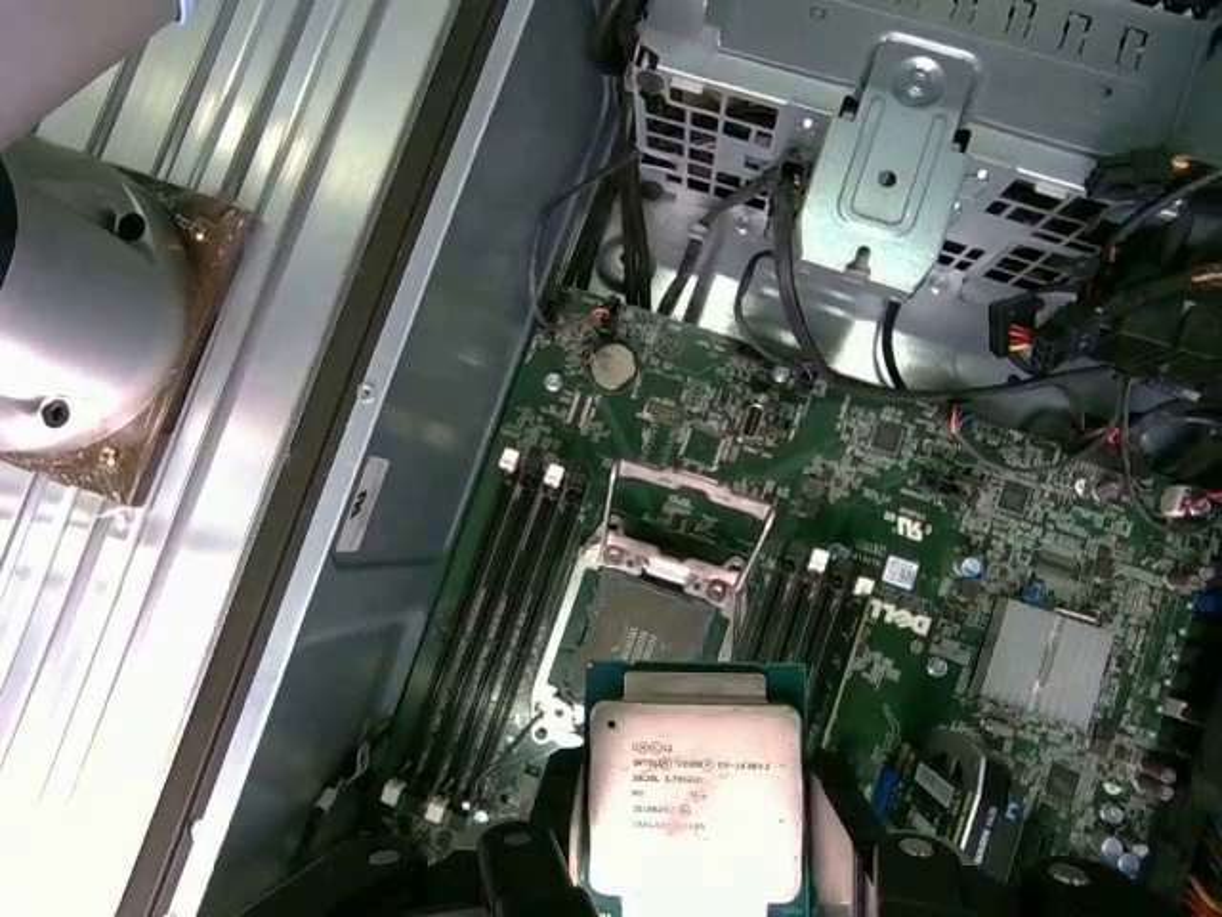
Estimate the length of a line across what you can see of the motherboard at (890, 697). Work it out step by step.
Actual span ≈ 31.5 cm
Edges: (451, 555), (1177, 790)
Span in pixels = √((1177 − 451)² + (790 − 555)²) = 763 px
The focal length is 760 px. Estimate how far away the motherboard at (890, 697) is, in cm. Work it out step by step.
Distance from the camera = focal length × actual span / span in pixels = 760 × 31.5 / 763 = 31.4 cm
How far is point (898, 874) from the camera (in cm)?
10.1
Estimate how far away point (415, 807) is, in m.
0.308
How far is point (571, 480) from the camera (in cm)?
31.9
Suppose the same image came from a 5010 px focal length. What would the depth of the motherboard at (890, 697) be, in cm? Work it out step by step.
Distance from the camera = focal length × actual span / span in pixels = 5010 × 31.5 / 763 = 206.8 cm
